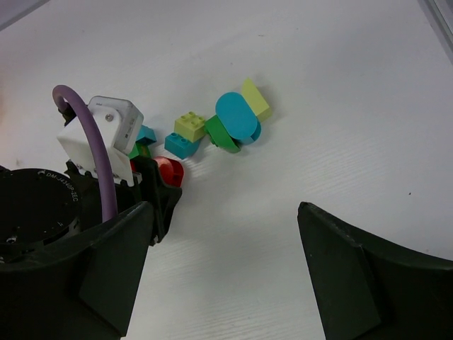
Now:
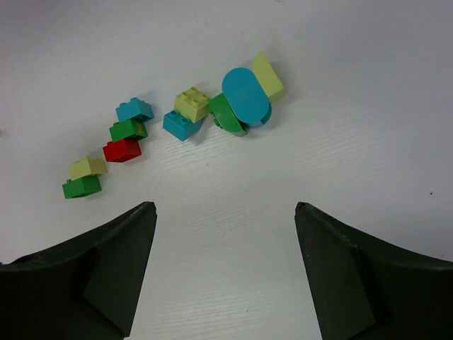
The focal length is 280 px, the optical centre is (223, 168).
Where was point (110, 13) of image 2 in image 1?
[116, 53]
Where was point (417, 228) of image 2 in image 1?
[400, 226]
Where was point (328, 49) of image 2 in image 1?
[306, 73]
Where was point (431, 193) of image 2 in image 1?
[410, 194]
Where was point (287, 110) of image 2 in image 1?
[274, 127]
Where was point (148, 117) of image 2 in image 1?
[152, 141]
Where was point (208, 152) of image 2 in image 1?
[206, 169]
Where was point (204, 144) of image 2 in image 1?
[202, 161]
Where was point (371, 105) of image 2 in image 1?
[349, 119]
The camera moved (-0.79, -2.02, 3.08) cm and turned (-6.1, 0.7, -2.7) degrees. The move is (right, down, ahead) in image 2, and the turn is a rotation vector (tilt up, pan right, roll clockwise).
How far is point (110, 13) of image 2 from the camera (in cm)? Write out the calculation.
Same point in image 1: (116, 53)
Lens distortion: small
Corrected for the turn = (116, 53) rotated by (6.1, -0.7, 2.7) degrees = (113, 10)
Shift in x = 113 - 110 = 3 px, too small to triangulate
Depth by eye ≈ 37.4 cm
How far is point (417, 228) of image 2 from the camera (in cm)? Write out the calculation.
Same point in image 1: (400, 226)
Lens distortion: small
Corrected for the turn = (400, 226) rotated by (6.1, -0.7, 2.7) degrees = (390, 203)
Shift in x = 390 - 417 = -27 px
Pixels from centre = 390 - 223 = 167 px
Depth = (focal length · move right - pixels from centre · move ahead) / shift = (280 · (-0.79) - 167 · 3.08) / (-27) = (-221.2 - 514.36) / (-27) = -735.56 / (-27) = 27.2 cm
